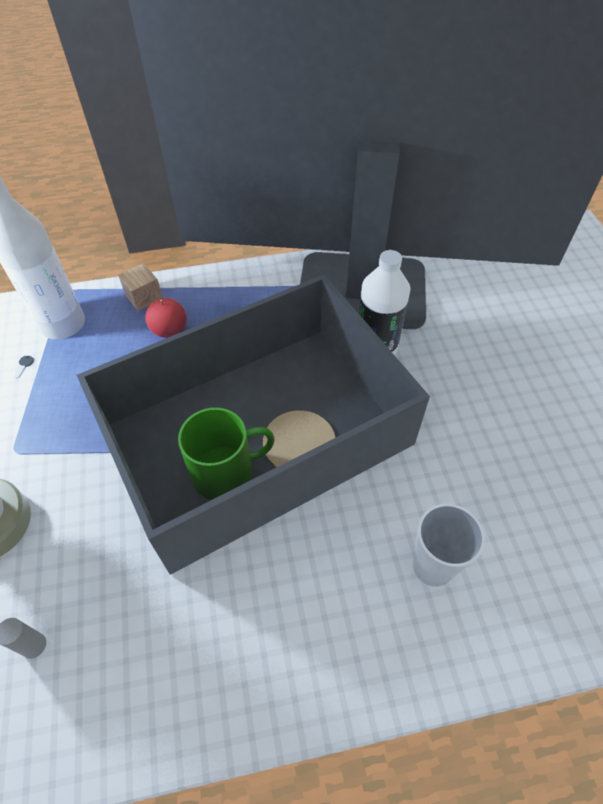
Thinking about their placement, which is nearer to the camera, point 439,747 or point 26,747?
point 26,747

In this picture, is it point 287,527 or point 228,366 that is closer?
point 287,527

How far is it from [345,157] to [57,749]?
2.639 feet

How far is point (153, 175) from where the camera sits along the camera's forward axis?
2.123 metres

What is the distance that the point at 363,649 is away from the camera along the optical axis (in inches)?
26.02

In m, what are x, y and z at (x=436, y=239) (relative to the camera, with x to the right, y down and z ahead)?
(0.211, -0.254, 0.886)

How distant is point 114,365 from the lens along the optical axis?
2.466 feet

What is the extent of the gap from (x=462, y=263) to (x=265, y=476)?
61.6cm

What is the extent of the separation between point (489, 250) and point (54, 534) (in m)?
0.762

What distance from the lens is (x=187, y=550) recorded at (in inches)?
26.88

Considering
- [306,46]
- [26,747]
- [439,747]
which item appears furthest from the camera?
[439,747]

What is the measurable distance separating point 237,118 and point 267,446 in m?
0.443

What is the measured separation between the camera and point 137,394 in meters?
0.818

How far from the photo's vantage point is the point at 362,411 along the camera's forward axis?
0.847 metres

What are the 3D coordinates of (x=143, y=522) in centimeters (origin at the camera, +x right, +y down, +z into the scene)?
(-17.4, 13.3, 62.2)

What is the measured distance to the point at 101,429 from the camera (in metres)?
0.692

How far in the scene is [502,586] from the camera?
0.702 metres
